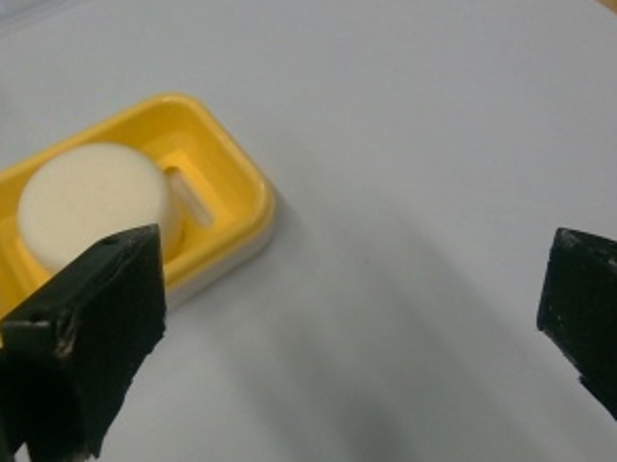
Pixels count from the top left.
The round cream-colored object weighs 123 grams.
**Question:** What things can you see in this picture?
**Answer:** A yellow tray, a round cream-colored object, a pale surface and dark gripper fingers.

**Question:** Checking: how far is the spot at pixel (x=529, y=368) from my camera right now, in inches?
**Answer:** 8.6 in

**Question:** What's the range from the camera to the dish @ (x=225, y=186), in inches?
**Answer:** 9.3 in

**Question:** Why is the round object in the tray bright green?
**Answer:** It isn't green; the round object is a cream or off-white color.

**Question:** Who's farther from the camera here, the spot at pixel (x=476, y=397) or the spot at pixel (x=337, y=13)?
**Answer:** The spot at pixel (x=337, y=13)

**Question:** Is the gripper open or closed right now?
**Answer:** The gripper is open, with a wide gap between its fingers.

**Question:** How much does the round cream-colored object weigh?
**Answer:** 123 grams

